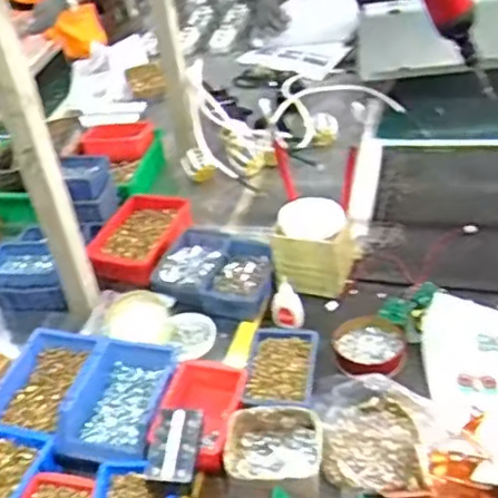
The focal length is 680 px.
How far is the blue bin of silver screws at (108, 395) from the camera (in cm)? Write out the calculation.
Opposite edges: (136, 344), (94, 465)
Real span ≈ 18.0 cm
Span in pixels = √((136 - 94)² + (465 - 344)²) = 128 px
Distance from the camera = focal length × real span / span in pixels = 680 × 18.0 / 128 = 95.6 cm
